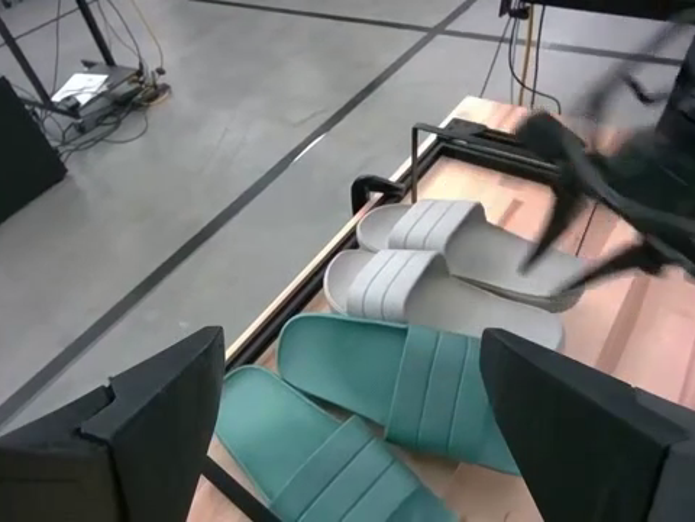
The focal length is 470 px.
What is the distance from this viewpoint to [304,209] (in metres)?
2.090

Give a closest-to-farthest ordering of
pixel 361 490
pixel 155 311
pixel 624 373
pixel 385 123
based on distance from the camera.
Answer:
pixel 361 490 → pixel 624 373 → pixel 155 311 → pixel 385 123

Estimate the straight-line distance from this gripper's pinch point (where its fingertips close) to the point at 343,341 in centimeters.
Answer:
34.2

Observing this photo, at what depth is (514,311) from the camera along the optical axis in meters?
0.487

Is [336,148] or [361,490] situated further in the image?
[336,148]

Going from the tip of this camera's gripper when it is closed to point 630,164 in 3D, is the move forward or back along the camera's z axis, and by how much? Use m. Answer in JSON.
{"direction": "forward", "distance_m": 0.203}

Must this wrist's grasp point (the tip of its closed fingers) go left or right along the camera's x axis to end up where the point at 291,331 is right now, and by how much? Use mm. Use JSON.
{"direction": "left", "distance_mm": 58}

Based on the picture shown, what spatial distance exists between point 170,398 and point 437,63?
3.062m

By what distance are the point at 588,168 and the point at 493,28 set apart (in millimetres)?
3147

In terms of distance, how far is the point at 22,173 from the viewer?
7.420ft

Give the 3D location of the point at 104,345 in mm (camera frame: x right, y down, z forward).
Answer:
(-919, 320, 1700)

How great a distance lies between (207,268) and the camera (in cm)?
191.4

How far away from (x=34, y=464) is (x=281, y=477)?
15.56 inches

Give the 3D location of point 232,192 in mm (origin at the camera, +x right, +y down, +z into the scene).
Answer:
(-559, -332, 2231)

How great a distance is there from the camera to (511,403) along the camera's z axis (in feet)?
0.311

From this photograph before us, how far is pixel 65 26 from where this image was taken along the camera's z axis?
146.04 inches

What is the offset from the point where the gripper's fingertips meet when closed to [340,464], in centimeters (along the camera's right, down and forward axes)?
(-0.7, 14.4, 26.8)

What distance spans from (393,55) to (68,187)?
206.7 centimetres

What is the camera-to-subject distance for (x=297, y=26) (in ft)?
11.259

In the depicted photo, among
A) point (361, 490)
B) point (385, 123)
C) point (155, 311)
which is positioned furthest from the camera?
point (385, 123)

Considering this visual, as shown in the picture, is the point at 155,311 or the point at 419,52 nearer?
the point at 155,311

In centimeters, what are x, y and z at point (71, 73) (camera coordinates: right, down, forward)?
(-190.9, -129.9, 308.7)

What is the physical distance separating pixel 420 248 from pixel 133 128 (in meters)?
2.728

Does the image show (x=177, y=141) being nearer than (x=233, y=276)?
No

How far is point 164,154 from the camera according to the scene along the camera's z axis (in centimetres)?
252.9

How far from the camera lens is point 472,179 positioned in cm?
72.4

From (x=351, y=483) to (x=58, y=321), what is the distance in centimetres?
185.3
